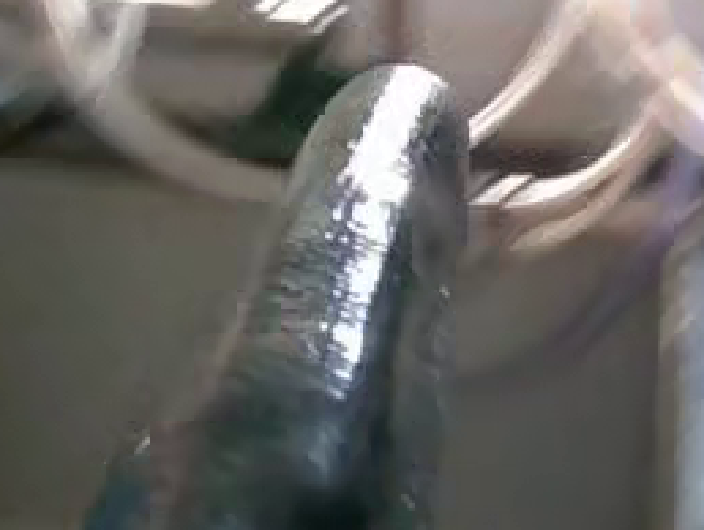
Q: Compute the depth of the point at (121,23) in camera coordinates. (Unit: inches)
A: 19.5 in
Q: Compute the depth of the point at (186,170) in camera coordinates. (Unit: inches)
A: 20.0 in
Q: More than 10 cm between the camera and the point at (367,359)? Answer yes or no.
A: no
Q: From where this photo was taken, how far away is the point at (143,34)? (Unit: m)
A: 0.515 m
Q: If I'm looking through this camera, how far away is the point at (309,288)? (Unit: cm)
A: 6.5 cm
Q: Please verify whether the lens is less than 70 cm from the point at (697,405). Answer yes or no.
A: yes
